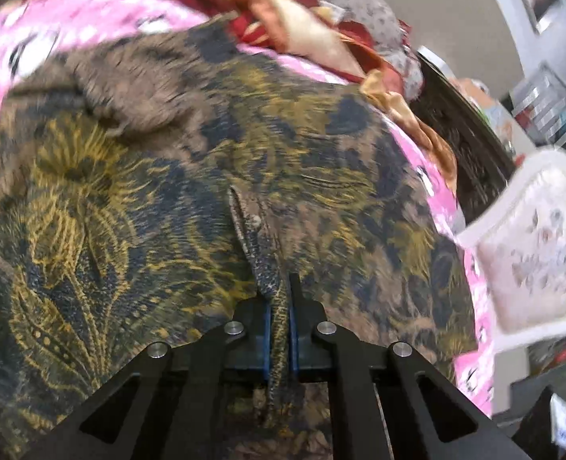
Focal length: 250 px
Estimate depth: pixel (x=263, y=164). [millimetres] approximately 147 mm
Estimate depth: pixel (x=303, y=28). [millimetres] approximately 205 mm
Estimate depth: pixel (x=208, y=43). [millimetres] approximately 132 mm
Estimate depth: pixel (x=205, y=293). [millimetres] approximately 100 mm
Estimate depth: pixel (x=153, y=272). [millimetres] approximately 94 mm
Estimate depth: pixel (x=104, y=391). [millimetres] approximately 45 mm
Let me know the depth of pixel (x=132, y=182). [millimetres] approximately 103 mm
